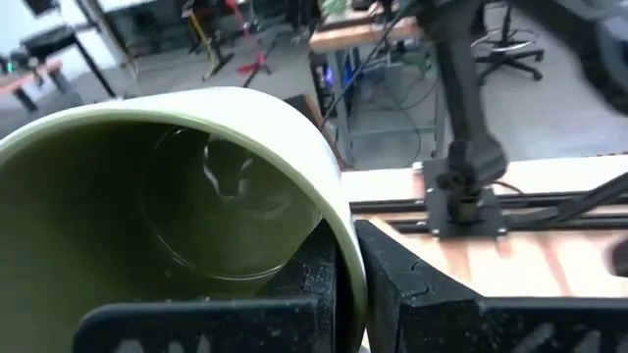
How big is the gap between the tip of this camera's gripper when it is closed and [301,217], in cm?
4.3

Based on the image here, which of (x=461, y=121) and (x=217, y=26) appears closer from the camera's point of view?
(x=461, y=121)

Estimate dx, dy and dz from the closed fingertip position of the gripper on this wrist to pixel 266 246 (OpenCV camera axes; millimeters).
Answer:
(-34, 13, 41)

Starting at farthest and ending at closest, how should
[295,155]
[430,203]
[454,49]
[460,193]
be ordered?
[430,203], [460,193], [454,49], [295,155]

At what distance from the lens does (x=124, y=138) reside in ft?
0.378

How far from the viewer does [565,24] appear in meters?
0.317

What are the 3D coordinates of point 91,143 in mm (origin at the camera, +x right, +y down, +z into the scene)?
(-75, -12, 105)

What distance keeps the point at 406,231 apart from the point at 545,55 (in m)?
3.073

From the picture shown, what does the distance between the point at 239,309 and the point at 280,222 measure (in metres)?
0.117

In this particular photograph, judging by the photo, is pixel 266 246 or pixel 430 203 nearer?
pixel 266 246

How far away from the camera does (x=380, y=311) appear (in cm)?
7.2

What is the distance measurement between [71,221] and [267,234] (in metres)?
0.076

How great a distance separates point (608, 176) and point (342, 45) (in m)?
1.198

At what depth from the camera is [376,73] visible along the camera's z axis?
9.509 ft

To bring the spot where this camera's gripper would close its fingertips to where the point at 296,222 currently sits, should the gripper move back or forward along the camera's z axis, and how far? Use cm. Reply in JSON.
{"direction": "forward", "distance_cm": 4.1}

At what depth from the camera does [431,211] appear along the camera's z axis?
602 mm

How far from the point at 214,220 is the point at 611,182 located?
26.17 inches

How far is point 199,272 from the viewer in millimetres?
147

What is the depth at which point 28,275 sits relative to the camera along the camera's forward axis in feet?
0.325

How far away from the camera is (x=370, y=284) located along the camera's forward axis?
0.078m

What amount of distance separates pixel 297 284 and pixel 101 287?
0.317 feet

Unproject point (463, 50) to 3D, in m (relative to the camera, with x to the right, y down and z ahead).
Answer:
(0.199, -0.175, 0.427)

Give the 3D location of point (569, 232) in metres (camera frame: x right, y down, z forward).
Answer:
(0.415, 0.088, 0.516)

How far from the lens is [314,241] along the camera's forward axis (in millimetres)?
84

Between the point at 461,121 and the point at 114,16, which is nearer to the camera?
the point at 461,121

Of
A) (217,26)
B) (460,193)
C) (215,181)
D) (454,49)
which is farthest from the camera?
(217,26)

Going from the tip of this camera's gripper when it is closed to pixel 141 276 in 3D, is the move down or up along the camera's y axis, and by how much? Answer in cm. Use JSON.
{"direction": "down", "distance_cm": 2.1}
